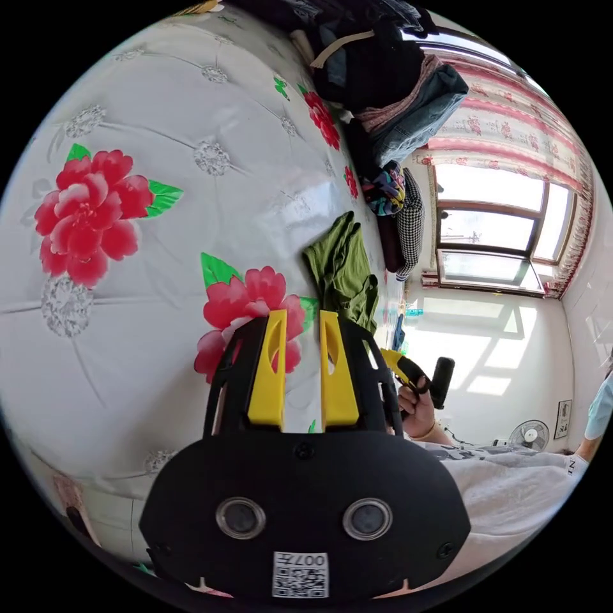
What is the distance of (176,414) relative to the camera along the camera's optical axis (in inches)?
4.44

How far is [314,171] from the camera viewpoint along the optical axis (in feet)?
0.913

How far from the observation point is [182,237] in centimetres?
12.0

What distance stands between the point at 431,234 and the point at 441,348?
5.257 feet

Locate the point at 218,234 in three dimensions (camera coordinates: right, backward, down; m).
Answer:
(-0.086, -0.149, -0.072)

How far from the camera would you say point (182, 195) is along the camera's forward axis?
0.364 feet

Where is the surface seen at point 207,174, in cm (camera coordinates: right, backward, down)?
(-9.8, -12.5, -12.9)

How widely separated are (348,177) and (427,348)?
2.527m

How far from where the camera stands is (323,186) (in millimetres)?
308

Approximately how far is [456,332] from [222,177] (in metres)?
2.951

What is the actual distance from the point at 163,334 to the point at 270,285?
0.429 feet

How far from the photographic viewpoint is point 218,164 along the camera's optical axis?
131mm

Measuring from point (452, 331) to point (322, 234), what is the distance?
8.997ft

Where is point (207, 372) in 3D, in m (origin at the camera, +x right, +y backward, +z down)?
(-0.094, -0.145, 0.058)

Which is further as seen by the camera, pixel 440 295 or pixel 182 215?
pixel 440 295

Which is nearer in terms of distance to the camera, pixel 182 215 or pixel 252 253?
pixel 182 215

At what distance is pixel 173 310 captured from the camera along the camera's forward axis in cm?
11.9

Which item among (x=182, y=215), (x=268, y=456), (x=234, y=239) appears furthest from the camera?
(x=234, y=239)

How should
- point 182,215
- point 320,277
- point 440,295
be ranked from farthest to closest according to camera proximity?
point 440,295 > point 320,277 > point 182,215

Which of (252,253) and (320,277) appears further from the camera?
(320,277)

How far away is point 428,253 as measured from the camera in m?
2.250

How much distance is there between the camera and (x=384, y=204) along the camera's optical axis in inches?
21.15

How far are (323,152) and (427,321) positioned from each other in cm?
275.1
